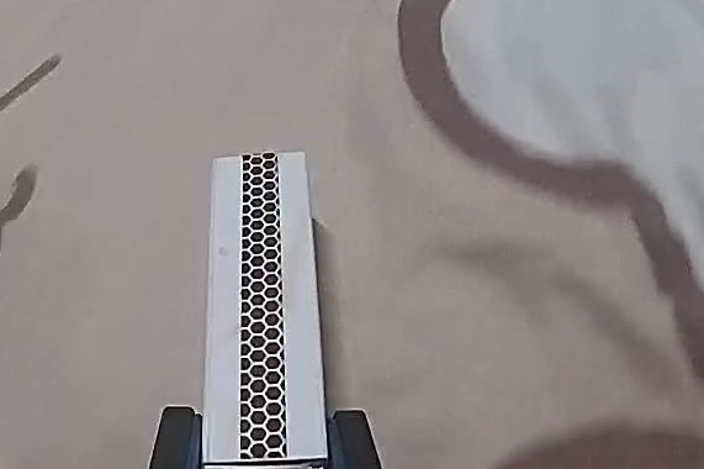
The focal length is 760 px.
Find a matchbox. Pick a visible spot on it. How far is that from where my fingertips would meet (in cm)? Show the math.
Where the fingertips would meet: at (269, 451), depth ≈ 12.9 cm
Matchbox: at (268, 311), depth ≈ 12.5 cm
Forward = object depth − fingertip depth = 12.5 − 12.9 = -0.4 cm
Right of the fingertips ≈ 0.0 cm
Down from the fingertips ≈ -2.5 cm
Straight-line distance = √(forward² + right² + down²) = √((-0.4)² + 0.0² + (-2.5)²) = 2.5 cm
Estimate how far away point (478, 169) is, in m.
0.155
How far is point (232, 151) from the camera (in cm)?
17.9
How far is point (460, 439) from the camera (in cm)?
12.2
